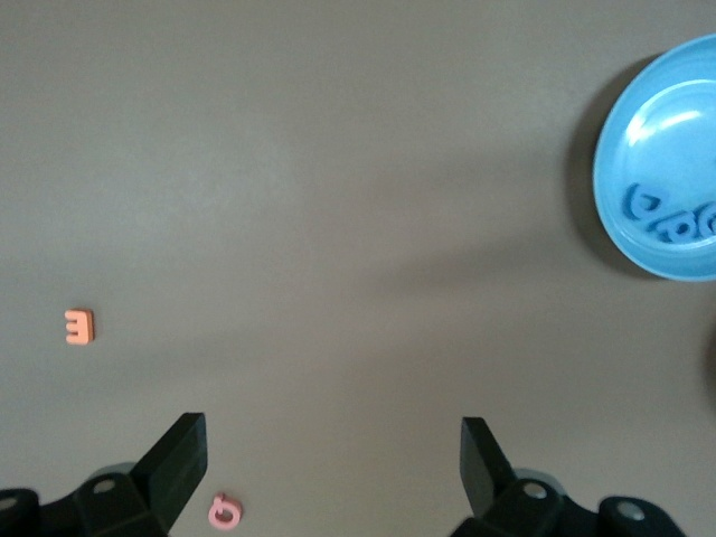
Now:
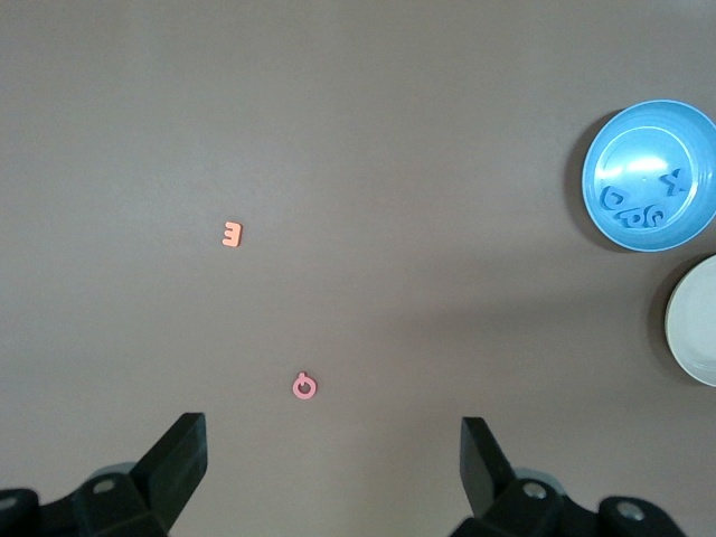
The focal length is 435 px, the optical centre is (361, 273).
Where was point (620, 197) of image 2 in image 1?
[655, 199]
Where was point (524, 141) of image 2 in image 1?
[496, 130]
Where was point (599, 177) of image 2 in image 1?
[620, 170]
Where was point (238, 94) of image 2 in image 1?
[35, 116]
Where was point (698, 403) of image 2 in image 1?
out of view
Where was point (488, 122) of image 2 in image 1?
[435, 107]
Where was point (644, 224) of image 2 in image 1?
[696, 235]
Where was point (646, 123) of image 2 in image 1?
[693, 74]
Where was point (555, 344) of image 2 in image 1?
[569, 417]
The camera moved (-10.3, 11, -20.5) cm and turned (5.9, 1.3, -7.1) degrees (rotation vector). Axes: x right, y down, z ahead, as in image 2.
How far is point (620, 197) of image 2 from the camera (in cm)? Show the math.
Same point in image 1: (655, 199)
Lens distortion: small
Without the rotation = (655, 199) rotated by (-5.9, -1.3, 7.1) degrees = (643, 280)
Disparity in y = 280 - 197 = 83 px
Pixels from centre = 280 - 273 = 7 px
Depth = (focal length * move down - pixels from centre * move ahead) / disparity = (435 * 11 - 7 * (-20.5)) / 83 = (4785 - (-143.5)) / 83 = 4928.5 / 83 = 59.4 cm
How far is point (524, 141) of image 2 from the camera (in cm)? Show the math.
Same point in image 1: (496, 130)
Lens distortion: small
Without the rotation = (496, 130) rotated by (-5.9, -1.3, 7.1) degrees = (495, 195)
Disparity in y = 195 - 141 = 54 px
Pixels from centre = 195 - 273 = -78 px
Depth = (focal length * move down - pixels from centre * move ahead) / disparity = (435 * 11 - (-78) * (-20.5)) / 54 = (4785 - 1599) / 54 = 3186 / 54 = 59.0 cm
